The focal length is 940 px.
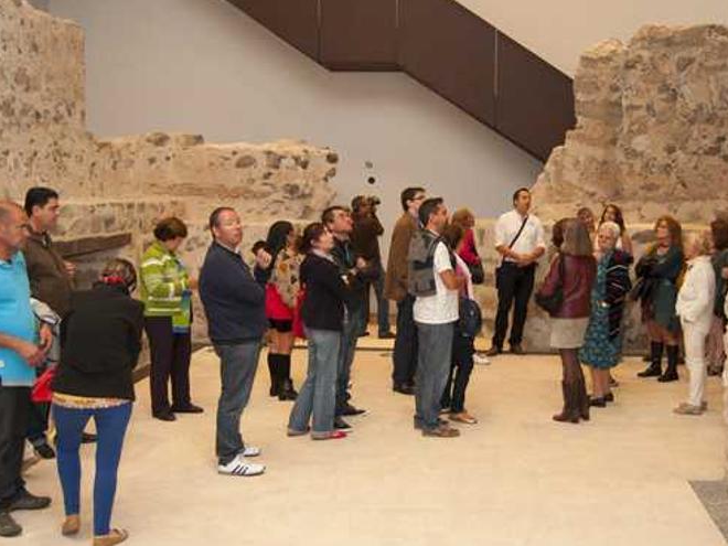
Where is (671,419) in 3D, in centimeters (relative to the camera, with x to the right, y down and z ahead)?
(219, 105, 667)

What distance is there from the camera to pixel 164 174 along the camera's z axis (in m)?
10.2

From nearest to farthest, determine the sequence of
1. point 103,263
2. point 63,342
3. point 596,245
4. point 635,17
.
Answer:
point 63,342, point 596,245, point 103,263, point 635,17

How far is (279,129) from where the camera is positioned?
499 inches

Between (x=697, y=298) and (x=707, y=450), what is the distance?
1.14 m

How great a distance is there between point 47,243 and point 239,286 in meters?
1.29

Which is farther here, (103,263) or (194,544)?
(103,263)

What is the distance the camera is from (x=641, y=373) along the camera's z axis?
26.9 feet

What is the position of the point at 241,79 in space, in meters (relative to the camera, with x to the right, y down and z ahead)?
(-1.64, -2.58, 12.69)

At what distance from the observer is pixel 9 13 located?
297 inches

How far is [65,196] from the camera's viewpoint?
878 cm

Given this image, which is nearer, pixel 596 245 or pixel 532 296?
pixel 596 245

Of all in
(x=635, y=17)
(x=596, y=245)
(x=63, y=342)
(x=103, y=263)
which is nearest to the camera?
(x=63, y=342)

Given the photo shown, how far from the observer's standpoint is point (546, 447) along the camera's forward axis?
6000 mm

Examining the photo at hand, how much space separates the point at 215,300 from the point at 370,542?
169 cm

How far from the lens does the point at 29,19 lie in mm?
7903

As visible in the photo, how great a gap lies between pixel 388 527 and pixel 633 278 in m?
4.92

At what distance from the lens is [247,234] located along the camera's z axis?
967 cm

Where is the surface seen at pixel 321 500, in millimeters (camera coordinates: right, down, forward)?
(-225, 1208, 5034)

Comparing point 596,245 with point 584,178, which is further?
point 584,178

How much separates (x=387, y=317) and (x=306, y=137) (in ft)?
11.6

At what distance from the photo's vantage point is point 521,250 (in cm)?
887

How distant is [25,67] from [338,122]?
207 inches
